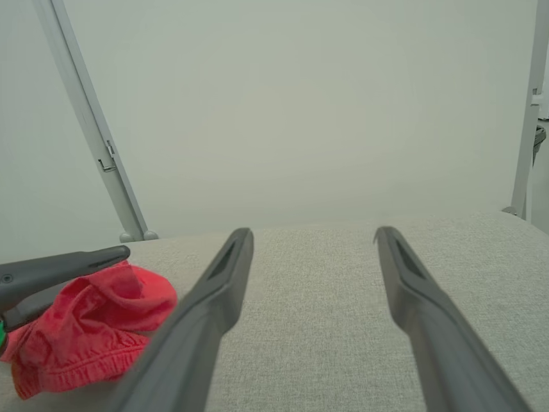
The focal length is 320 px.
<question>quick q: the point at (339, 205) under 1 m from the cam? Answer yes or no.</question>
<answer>yes</answer>
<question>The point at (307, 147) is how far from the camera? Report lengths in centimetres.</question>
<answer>69.9 cm</answer>
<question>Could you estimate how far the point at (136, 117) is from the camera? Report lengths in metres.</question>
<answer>0.757 m</answer>
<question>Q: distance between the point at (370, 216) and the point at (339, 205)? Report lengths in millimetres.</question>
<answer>77 mm</answer>
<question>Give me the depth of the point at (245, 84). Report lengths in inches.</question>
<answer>26.5 in</answer>
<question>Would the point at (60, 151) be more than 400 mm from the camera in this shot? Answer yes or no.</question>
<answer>yes</answer>
